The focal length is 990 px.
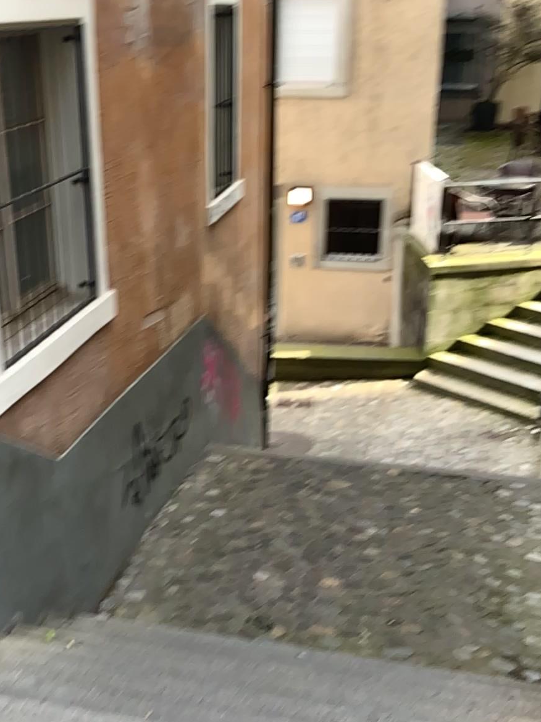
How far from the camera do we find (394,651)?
465cm

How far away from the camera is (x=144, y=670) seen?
352 centimetres

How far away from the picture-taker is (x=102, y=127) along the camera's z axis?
4.76 metres

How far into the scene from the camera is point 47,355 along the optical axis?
4.33 metres

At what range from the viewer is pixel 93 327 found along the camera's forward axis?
4.88 m

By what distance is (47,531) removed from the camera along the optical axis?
4431mm

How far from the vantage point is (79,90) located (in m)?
4.51

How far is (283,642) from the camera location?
466cm

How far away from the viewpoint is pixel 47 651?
3.62 m
